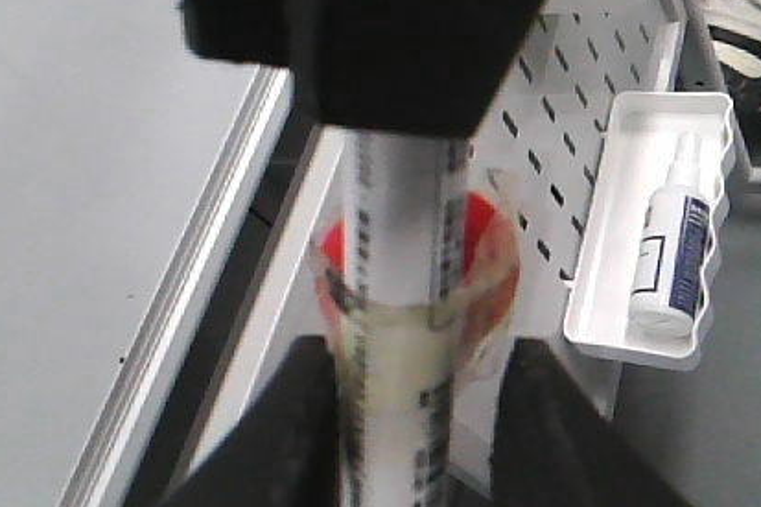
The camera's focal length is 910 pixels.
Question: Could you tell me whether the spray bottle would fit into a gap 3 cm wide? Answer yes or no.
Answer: No

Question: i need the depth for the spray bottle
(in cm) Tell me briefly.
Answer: Approximately 58.4 cm.

